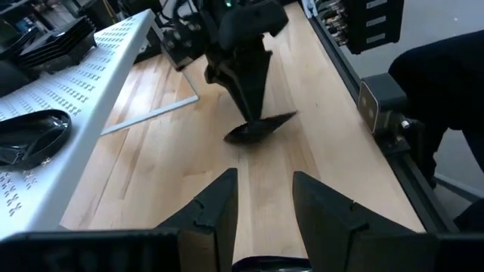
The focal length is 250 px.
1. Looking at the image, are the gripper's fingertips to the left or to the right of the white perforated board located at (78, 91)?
right
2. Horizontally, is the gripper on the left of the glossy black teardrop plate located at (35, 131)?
No.
